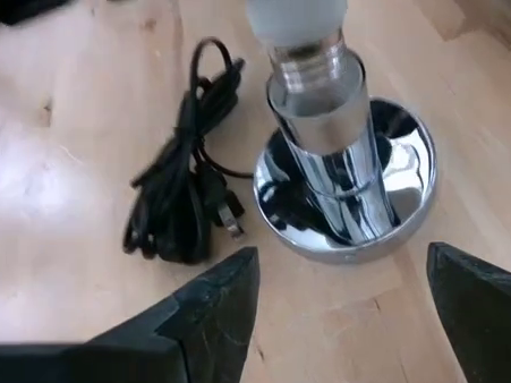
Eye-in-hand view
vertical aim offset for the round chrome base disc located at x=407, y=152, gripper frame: up by 1.4cm
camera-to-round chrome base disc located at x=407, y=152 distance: 18.9cm
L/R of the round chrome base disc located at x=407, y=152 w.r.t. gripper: right
